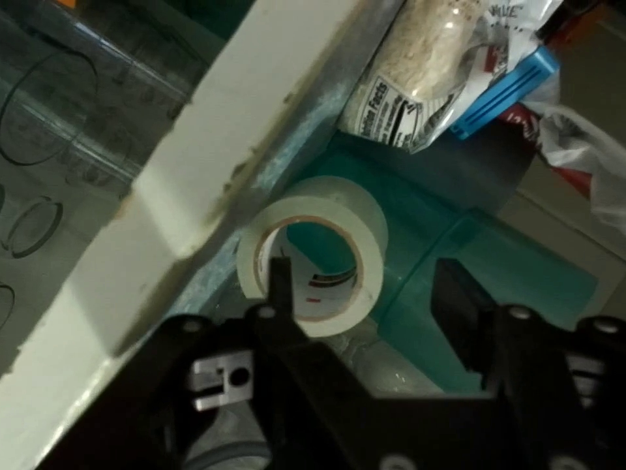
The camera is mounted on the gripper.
Query: Give the depth of the clipped food bag at [415, 72] relative to the camera. Round it.
Result: ~21 centimeters
Query: Compute the depth of the teal container at [506, 275] in camera coordinates. Round it.
Result: ~22 centimeters
Query: The spot at pixel [499, 25] and the spot at pixel [66, 27]: how much farther off is the second one? Round it.
Result: ~12 centimeters
Query: Quick sanity check: the roll at [370, 281] more than 10 centimeters out from the camera? (Y/N)
Result: Y
Query: which of the spot at pixel [34, 141] and the spot at pixel [344, 91] does the camera see from farther away
Result: the spot at pixel [34, 141]
Query: From the camera, how far is the spot at pixel [141, 239]? Round it.
Result: ~11 centimeters
Query: What's the z-distance of the spot at pixel [279, 225] from the camera? Round it.
Result: ~18 centimeters
Query: camera to the spot at pixel [569, 99] distance pls
Round it.
Result: ~44 centimeters
